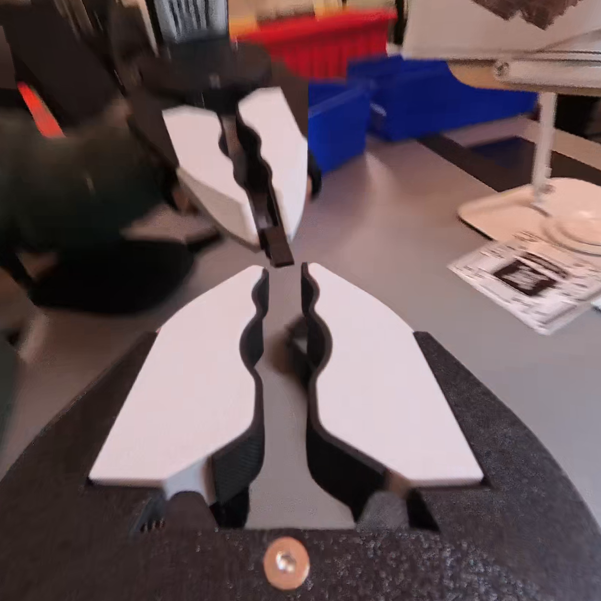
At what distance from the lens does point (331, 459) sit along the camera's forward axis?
0.071 metres

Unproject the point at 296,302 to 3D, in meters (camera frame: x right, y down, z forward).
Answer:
(-0.005, 0.002, 0.372)

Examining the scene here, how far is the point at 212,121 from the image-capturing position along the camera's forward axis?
7.58 inches

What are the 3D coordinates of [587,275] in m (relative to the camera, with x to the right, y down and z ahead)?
(0.245, -0.022, 0.339)

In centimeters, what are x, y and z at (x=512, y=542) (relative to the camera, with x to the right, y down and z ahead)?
(3.0, 3.5, 5.7)

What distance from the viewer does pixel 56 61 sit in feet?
3.238

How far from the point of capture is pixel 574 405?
261 mm

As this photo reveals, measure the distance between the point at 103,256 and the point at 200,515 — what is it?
0.453 m

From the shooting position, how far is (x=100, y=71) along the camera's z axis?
118.4 centimetres

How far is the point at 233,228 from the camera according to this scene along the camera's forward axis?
16.8 centimetres

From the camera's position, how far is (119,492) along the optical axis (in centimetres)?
6.1

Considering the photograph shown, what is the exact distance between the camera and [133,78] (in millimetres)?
847

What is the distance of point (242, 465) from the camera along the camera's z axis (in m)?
0.072
